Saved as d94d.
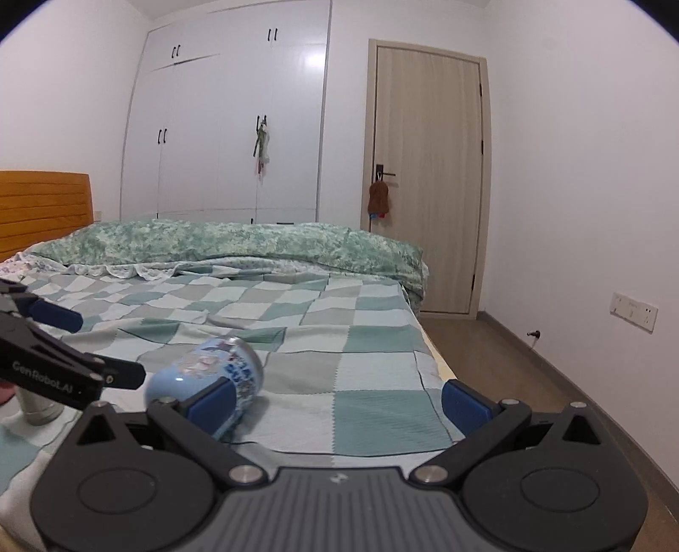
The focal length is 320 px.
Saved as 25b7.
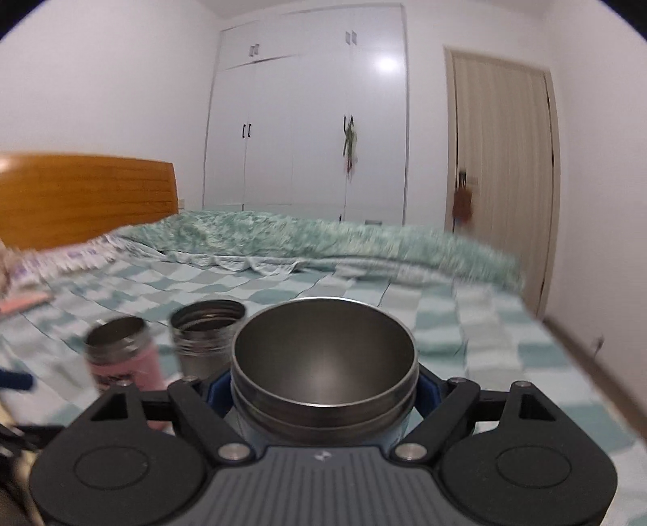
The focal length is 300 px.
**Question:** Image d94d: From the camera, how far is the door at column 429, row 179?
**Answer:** About 2.06m from the camera.

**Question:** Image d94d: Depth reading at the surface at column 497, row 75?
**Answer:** Roughly 1.69m.

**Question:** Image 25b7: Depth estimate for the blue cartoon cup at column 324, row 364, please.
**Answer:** Its depth is about 0.14m.

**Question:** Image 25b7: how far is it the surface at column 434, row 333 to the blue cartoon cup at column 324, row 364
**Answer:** The distance is about 0.49m.

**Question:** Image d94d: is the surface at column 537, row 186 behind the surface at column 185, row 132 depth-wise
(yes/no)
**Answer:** no

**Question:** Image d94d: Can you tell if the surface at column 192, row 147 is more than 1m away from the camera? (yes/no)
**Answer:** yes

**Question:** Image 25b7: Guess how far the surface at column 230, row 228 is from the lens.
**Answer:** The surface at column 230, row 228 sits about 1.29m away.

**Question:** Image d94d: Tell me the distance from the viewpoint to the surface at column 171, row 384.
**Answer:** Close to 0.23m.

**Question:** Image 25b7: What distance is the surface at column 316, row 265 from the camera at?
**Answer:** Somewhere near 1.01m.

